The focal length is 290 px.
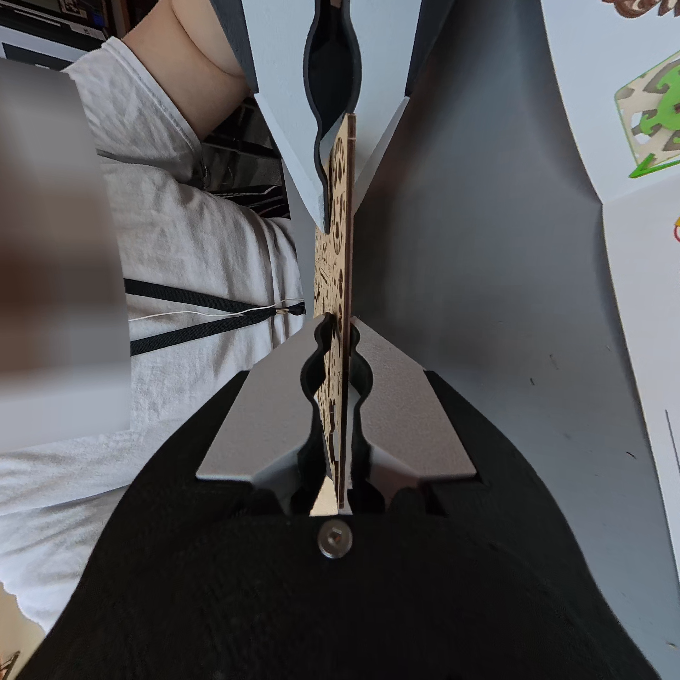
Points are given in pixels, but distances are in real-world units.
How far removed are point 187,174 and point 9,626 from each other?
5.302 meters

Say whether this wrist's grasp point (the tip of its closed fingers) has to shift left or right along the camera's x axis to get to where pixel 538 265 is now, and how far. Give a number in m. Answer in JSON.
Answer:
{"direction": "right", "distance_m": 0.084}

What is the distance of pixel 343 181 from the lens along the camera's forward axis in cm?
11.2

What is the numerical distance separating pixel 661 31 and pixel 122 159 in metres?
0.411

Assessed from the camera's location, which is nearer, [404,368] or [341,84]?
[404,368]

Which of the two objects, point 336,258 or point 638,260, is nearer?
point 638,260

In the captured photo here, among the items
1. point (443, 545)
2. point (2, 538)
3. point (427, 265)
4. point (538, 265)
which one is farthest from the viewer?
point (2, 538)

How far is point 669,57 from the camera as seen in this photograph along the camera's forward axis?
0.240ft

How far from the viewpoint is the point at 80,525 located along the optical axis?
0.257 metres

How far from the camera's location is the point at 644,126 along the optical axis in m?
0.081

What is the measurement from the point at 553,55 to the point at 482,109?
3.9 cm

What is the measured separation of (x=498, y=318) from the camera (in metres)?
0.135

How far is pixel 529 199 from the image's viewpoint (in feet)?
0.385

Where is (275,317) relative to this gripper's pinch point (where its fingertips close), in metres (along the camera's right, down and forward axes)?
(-0.076, -0.014, 0.191)

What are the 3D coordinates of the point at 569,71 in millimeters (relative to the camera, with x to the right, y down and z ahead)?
(71, -83, 88)

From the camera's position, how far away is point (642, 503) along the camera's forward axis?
102mm

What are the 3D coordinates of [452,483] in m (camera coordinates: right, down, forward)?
(0.025, 0.032, 0.063)

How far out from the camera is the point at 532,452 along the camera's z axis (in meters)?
0.131

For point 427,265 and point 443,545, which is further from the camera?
point 427,265

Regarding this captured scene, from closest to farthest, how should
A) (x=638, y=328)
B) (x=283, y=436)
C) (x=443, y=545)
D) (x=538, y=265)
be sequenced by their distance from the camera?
(x=443, y=545), (x=283, y=436), (x=638, y=328), (x=538, y=265)

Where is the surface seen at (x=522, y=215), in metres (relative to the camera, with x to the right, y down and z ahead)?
(0.077, -0.052, 0.120)

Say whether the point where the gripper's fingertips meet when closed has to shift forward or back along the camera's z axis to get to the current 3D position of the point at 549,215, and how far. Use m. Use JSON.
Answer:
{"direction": "back", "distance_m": 0.041}

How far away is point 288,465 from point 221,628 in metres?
0.030

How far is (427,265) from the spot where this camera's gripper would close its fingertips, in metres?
0.061

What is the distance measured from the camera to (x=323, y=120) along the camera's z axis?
218 millimetres

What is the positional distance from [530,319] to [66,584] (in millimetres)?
394

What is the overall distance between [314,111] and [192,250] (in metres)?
0.250
